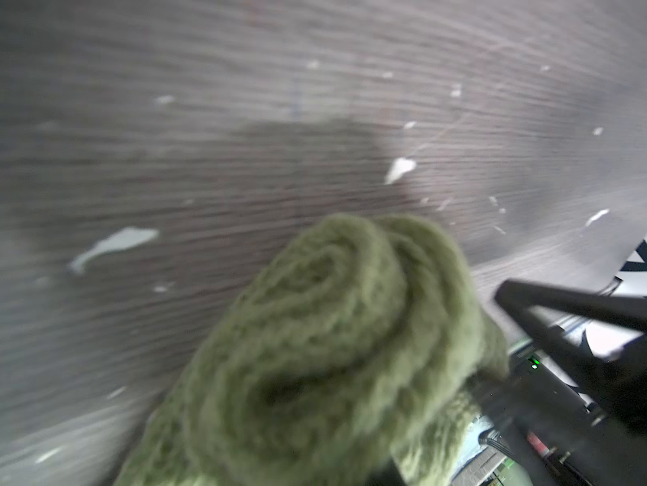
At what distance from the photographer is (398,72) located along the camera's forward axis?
67 mm

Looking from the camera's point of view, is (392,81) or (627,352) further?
(627,352)

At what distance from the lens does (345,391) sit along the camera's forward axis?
6.4 cm

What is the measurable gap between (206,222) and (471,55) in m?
0.084

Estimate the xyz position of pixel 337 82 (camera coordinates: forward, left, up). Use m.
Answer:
(0.062, -0.004, 0.035)

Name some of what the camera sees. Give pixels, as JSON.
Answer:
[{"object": "roll", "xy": [323, 335]}]

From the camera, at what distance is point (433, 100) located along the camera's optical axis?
0.076 m

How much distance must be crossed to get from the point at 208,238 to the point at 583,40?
0.145 meters

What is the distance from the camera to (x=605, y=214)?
8.75 inches

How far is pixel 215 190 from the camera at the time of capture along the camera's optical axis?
2.45 inches

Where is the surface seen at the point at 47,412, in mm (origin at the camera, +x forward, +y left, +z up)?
(72, 67, -39)

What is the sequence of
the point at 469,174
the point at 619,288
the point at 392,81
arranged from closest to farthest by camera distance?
the point at 392,81, the point at 469,174, the point at 619,288

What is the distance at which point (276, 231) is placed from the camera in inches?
2.96

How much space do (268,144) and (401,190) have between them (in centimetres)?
4.8

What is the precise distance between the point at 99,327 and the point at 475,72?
4.68 inches

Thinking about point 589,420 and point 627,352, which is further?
point 627,352

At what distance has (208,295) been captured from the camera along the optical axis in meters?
0.076

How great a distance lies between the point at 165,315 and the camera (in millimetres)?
73
